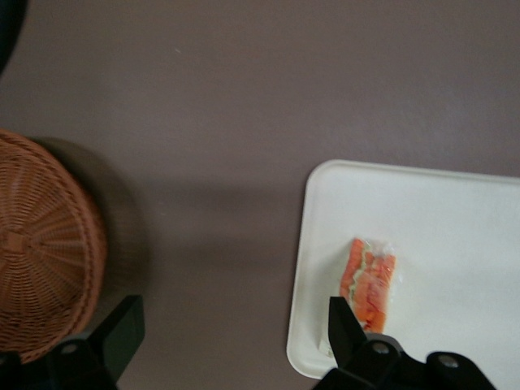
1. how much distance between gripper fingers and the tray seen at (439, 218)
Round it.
~0.28 m
